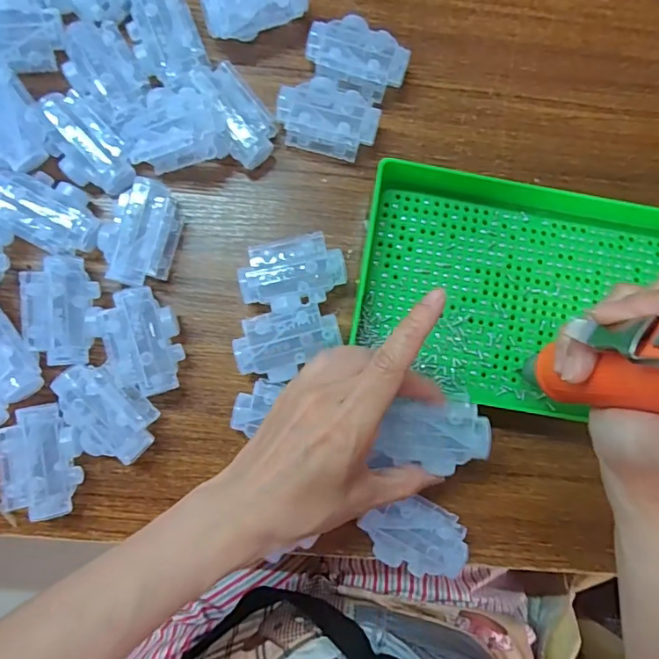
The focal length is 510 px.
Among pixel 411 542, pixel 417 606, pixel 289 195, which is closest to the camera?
pixel 411 542

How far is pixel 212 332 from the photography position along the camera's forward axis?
35.4 centimetres

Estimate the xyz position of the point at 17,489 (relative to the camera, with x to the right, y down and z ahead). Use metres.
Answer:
(-0.192, 0.098, 0.311)

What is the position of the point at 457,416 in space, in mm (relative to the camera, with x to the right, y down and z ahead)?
(73, 50, 295)

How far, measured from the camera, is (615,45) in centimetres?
39.1

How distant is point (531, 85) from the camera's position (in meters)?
0.384

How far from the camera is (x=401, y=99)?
37.4 cm

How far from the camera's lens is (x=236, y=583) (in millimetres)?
439

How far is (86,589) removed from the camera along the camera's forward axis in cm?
24.9

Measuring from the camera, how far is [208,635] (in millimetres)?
404

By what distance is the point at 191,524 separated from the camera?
26.6 centimetres

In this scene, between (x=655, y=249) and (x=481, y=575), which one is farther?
(x=481, y=575)

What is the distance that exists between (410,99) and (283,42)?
10.1 centimetres

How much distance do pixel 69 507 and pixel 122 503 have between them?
0.032m

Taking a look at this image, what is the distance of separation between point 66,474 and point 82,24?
0.294m

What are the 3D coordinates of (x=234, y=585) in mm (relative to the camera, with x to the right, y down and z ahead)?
(-82, 220, 438)

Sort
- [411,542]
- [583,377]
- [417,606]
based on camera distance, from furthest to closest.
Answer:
[417,606] > [411,542] > [583,377]

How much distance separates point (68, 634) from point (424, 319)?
22.6cm

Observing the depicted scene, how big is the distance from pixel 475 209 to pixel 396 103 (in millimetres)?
97

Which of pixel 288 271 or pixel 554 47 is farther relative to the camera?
pixel 554 47

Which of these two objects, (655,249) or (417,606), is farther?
(417,606)

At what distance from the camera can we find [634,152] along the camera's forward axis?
1.266ft

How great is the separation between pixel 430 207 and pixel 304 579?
328 millimetres
